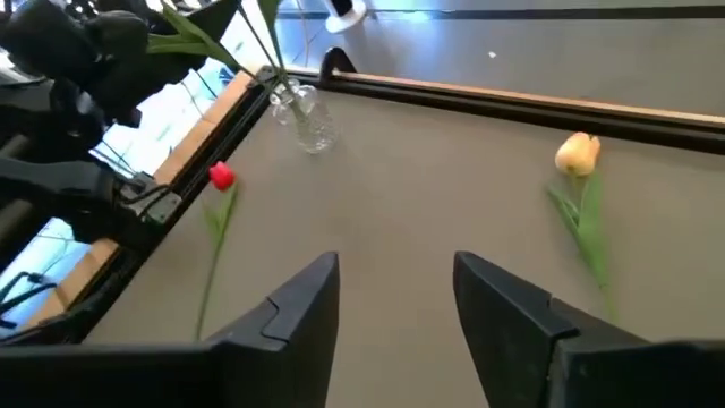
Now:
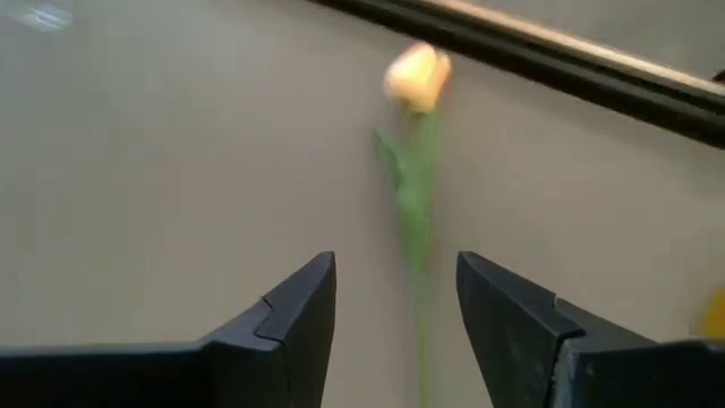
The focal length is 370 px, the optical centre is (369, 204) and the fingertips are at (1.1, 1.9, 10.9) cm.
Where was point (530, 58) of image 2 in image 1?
[671, 133]
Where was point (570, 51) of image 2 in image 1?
[708, 124]
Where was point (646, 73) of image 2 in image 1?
out of view
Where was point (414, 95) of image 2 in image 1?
[576, 162]
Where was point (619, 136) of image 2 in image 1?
out of view
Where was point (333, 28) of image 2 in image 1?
[512, 132]
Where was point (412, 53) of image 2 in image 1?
[572, 138]
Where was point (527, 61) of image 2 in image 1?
[669, 135]
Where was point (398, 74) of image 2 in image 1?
[562, 151]
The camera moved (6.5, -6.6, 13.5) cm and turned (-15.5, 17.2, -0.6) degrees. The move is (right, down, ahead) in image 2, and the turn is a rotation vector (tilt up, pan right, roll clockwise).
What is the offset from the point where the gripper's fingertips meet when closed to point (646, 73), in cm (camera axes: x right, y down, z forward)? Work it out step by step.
Match in image 1: out of view, so can't triangulate
Depth: about 22.7 cm
Right of the camera: about 17.2 cm
Down from the camera: about -8.2 cm
From the fingertips = (right, down, depth) - fingertips = (17.2, -8.2, 22.7) - (1.1, 1.9, 10.9) = (16.1, -10.1, 11.8) cm
Would the fingertips close on that exact spot? no
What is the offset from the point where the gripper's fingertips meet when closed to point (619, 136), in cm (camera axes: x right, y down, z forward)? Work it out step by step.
Match in image 1: out of view, so can't triangulate
Depth: about 22.9 cm
Right of the camera: about 15.6 cm
Down from the camera: about -4.3 cm
From the fingertips = (right, down, depth) - fingertips = (15.6, -4.3, 22.9) - (1.1, 1.9, 10.9) = (14.5, -6.2, 12.0) cm
Would the fingertips close on that exact spot? no
